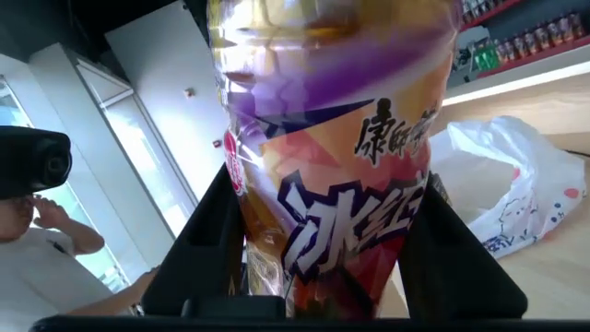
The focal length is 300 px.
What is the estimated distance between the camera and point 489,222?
317 millimetres

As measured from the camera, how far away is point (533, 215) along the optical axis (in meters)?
0.317

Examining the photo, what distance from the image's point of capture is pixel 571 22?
1.687 m

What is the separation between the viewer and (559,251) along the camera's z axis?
0.285 meters

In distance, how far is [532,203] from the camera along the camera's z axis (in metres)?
0.318

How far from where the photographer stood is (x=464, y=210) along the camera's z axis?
432mm

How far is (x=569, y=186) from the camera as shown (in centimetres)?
33.7

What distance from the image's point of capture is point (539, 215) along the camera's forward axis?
0.319 m

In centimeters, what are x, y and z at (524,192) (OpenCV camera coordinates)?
(24.9, 2.7, 32.2)

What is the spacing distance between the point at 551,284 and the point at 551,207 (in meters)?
0.107

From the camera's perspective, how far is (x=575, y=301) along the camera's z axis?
0.233m

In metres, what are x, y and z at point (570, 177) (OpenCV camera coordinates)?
(0.319, 0.012, 0.343)

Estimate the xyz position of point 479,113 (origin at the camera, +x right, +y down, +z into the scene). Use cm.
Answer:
(47.7, -13.6, 76.3)
